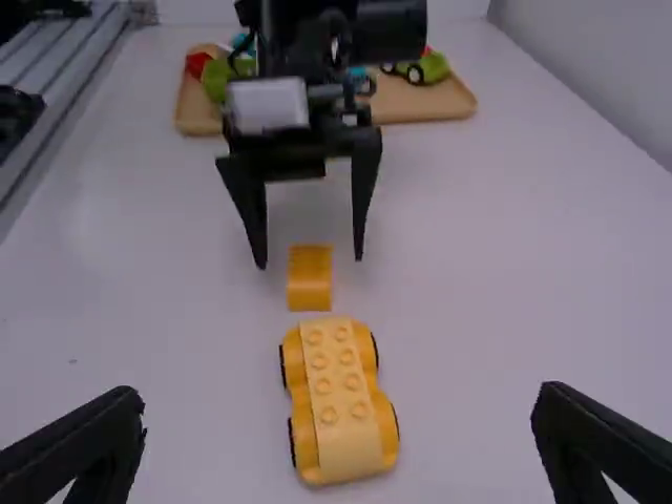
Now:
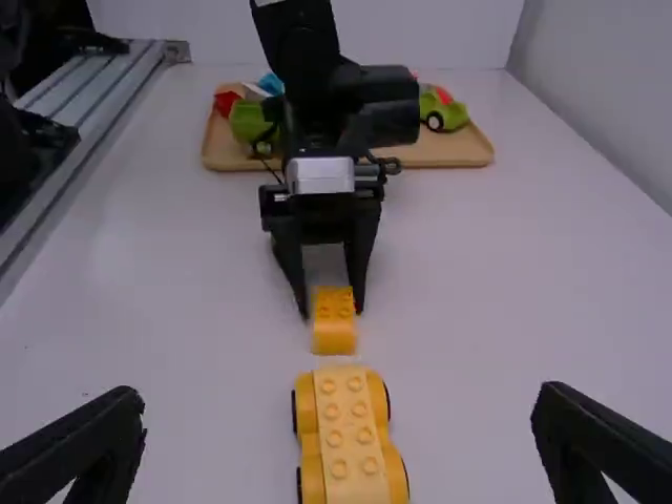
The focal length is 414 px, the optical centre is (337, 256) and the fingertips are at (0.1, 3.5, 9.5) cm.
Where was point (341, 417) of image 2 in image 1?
[329, 365]
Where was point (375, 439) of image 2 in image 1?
[363, 384]
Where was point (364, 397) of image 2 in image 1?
[351, 345]
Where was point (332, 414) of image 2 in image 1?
[320, 363]
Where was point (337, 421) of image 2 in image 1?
[325, 370]
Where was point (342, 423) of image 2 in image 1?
[330, 371]
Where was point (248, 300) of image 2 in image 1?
[229, 264]
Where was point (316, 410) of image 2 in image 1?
[304, 360]
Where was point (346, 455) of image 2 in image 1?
[335, 401]
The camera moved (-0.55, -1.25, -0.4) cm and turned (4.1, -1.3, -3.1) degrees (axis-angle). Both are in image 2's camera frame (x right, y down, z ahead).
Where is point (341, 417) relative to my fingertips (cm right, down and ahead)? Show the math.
Match in image 1: (329, 365)
Lens distortion: small
Corrected for the turn = (329, 365) rotated by (-4.1, 1.3, 3.1) degrees = (331, 397)
Shift in y = 397 − 417 = -20 px
Pixels from centre = 397 − 256 = 141 px
Depth = (focal length × move down − pixels from centre × move ahead) / shift = (414 × (-1.25) − 141 × (-0.4)) / (-20) = (-517.5 − (-56.4)) / (-20) = -461.1 / (-20) = 23.1 cm
Right of the camera = (x − centre x) × depth / focal length = (341 − 337) × 23.1 / 414 = 0.2 cm
Down from the camera = (y − centre y) × depth / focal length = (417 − 256) × 23.1 / 414 = 9.0 cm
Offset = (right, down, depth) − fingertips = (0.2, 9.0, 23.1) − (0.1, 3.5, 9.5) = (0.1, 5.5, 13.6) cm
Between the fingers? no
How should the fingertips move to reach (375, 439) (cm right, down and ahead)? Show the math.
Match in image 1: (363, 384)
Lens distortion: small
Corrected for the turn = (363, 384) rotated by (-4.1, 1.3, 3.1) degrees = (365, 419)
Shift in y = 419 − 439 = -20 px
Pixels from centre = 419 − 256 = 163 px
Depth = (focal length × move down − pixels from centre × move ahead) / shift = (414 × (-1.25) − 163 × (-0.4)) / (-20) = (-517.5 − (-65.2)) / (-20) = -452.3 / (-20) = 22.6 cm
Right of the camera = (x − centre x) × depth / focal length = (375 − 337) × 22.6 / 414 = 2.1 cm
Down from the camera = (y − centre y) × depth / focal length = (439 − 256) × 22.6 / 414 = 10.0 cm
Offset = (right, down, depth) − fingertips = (2.1, 10.0, 22.6) − (0.1, 3.5, 9.5) = (2.0, 6.5, 13.1) cm
Between the fingers? no
